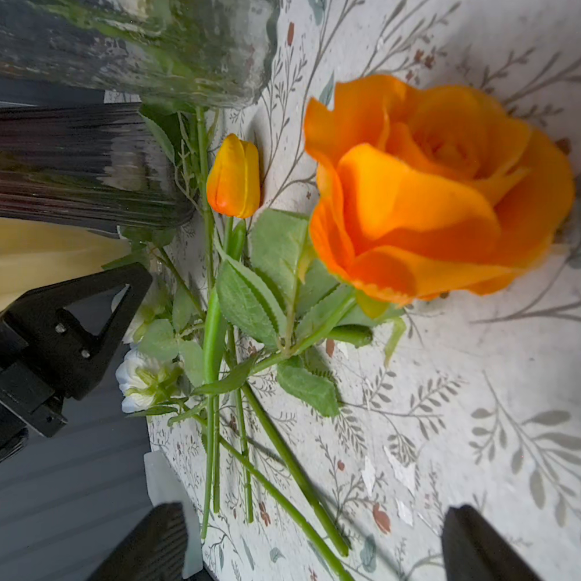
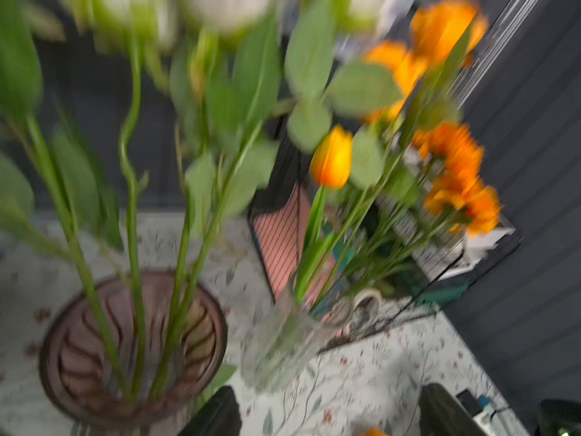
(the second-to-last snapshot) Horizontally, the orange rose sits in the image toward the right.
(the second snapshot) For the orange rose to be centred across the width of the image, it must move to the left.
